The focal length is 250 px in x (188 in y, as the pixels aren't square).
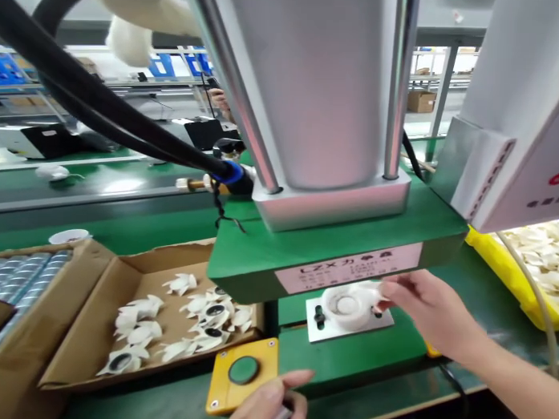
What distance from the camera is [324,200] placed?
12.0cm

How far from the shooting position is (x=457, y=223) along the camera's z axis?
10.9 centimetres

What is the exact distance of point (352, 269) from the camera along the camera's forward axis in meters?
0.12

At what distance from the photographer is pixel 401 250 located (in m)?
0.11

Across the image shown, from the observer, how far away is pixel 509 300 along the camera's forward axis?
0.33m

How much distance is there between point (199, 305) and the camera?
1.485 ft

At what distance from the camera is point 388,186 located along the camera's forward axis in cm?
11.4

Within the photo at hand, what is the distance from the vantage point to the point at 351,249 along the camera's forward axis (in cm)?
11.4

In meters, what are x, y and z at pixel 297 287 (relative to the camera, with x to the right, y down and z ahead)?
(0.010, 0.050, 0.132)

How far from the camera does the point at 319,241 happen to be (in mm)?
123

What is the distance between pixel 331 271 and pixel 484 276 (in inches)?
16.34

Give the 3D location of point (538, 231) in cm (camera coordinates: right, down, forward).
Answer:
(42.6, 5.7, 32.5)

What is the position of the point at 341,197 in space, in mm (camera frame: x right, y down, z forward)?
(29, -7, 118)
